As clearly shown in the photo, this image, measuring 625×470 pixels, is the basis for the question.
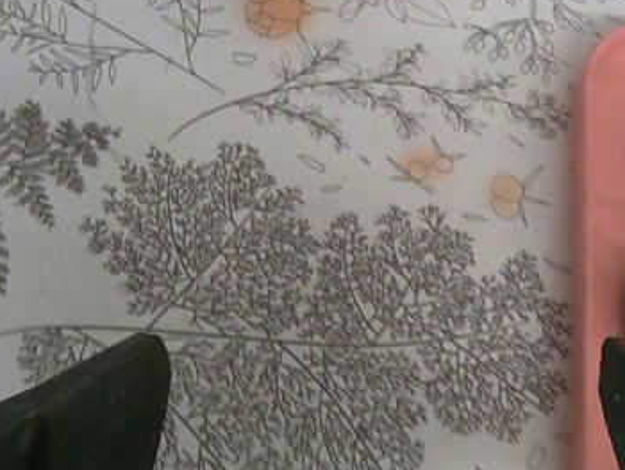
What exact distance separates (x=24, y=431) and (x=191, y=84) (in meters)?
0.139

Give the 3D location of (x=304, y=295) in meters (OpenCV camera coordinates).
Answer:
(-0.002, 0.017, 0.200)

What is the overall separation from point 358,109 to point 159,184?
0.214 feet

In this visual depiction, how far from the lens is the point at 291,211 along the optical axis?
207 millimetres

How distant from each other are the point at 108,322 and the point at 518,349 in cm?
11.8

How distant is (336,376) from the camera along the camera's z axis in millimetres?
194

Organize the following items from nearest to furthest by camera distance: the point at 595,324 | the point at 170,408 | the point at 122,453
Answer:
the point at 122,453 → the point at 170,408 → the point at 595,324

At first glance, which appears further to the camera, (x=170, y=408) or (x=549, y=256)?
(x=549, y=256)

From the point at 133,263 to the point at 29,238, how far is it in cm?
2.7

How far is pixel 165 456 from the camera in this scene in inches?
7.11

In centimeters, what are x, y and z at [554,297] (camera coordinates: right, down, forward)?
(7.6, 2.0, 21.3)

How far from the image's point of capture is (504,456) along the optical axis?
0.640 feet

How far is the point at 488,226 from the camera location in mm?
217

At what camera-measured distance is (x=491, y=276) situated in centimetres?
21.2

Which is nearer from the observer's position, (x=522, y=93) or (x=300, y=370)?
(x=300, y=370)

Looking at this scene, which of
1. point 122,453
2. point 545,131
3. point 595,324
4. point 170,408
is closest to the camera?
point 122,453

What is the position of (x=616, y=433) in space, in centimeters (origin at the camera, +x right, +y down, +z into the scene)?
(5.9, 3.9, 13.0)

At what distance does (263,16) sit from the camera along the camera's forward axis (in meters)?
0.225

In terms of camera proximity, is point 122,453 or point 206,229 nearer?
point 122,453

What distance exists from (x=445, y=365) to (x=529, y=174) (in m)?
0.071

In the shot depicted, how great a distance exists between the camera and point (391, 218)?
212 mm

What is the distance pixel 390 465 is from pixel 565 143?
122 millimetres

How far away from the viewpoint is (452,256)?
0.693ft
